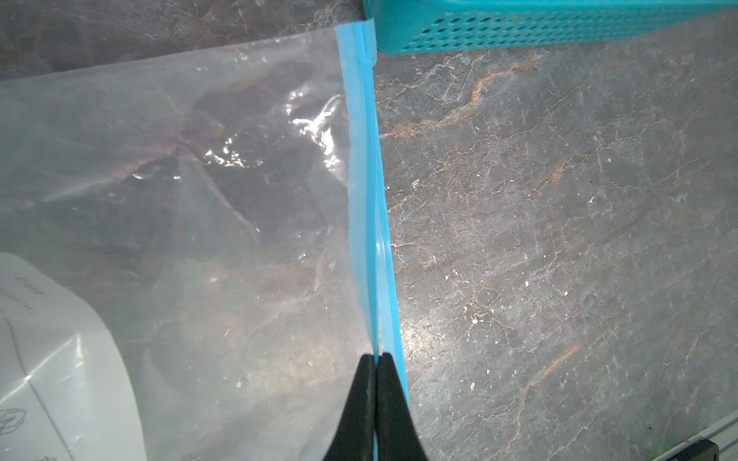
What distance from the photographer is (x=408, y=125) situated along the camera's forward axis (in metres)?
0.204

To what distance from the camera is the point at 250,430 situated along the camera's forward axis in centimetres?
17.7

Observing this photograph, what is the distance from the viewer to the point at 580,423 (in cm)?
27.3

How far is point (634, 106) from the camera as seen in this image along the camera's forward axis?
0.284 meters

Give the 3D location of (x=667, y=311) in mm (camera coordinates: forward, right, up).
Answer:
(313, 357, -101)

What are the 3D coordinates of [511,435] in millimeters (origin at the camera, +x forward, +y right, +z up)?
(246, 131, -189)

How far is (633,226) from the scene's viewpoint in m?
0.290

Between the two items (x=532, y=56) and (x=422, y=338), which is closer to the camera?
(x=422, y=338)

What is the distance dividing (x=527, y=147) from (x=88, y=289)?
337 millimetres

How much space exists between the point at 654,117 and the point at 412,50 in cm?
30.9

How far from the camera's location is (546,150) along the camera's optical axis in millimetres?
248

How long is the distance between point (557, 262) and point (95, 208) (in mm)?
362

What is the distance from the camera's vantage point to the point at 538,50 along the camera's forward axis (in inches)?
9.49

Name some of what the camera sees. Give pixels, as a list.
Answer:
- clear zip-top bag (200, 179)

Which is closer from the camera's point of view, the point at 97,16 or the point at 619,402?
the point at 97,16

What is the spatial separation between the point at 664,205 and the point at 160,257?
49.9 centimetres

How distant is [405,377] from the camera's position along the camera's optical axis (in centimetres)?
21.0

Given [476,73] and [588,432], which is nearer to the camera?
[476,73]
